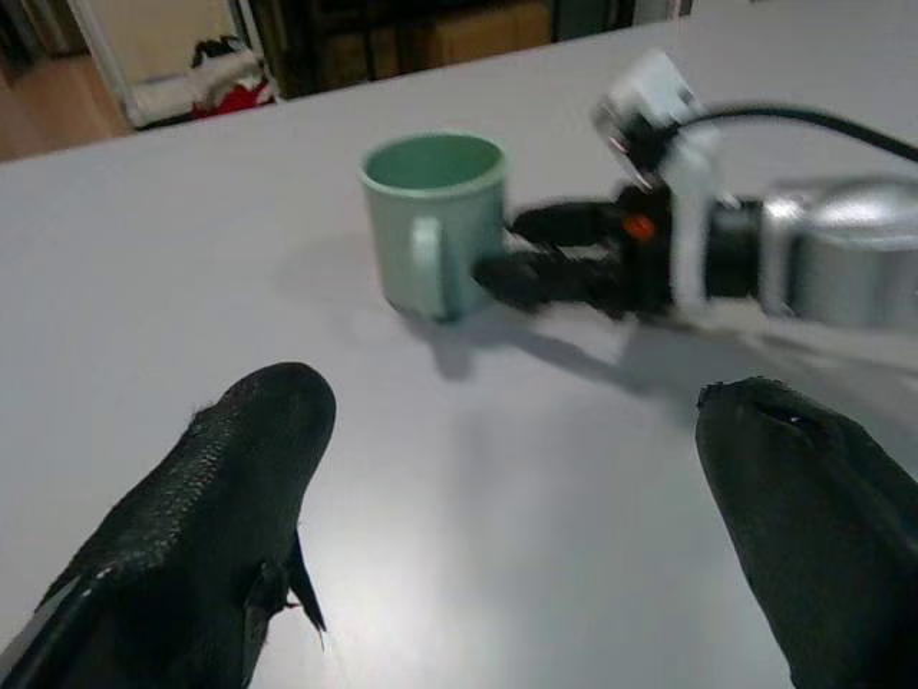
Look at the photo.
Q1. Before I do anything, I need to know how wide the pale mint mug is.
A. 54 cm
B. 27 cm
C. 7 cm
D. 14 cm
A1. C

